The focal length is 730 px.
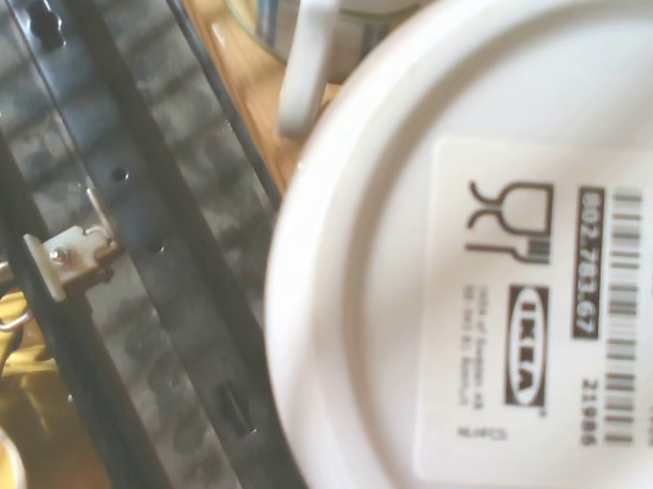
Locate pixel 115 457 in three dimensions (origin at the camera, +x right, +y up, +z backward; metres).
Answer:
(-0.074, -0.075, -0.259)

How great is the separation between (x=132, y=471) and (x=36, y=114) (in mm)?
135

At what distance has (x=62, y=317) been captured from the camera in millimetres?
267

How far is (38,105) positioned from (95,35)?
3.3cm

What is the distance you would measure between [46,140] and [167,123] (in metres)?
0.046

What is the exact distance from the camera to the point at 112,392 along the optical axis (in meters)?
0.265

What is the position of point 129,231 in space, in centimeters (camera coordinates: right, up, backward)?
(-7.2, 0.5, -27.0)

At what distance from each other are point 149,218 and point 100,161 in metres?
0.028

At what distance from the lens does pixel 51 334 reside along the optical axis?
26.3 centimetres

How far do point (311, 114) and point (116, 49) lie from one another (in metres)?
0.116

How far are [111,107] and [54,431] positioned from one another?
19.8 centimetres

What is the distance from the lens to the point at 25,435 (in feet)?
1.219

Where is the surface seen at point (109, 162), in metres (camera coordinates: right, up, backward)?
(-0.080, 0.030, -0.274)

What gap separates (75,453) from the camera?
0.401m

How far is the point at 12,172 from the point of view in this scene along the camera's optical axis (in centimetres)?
27.7

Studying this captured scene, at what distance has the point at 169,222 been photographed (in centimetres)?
27.0

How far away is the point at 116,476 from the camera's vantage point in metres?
0.258

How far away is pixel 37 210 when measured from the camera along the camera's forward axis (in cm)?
27.5
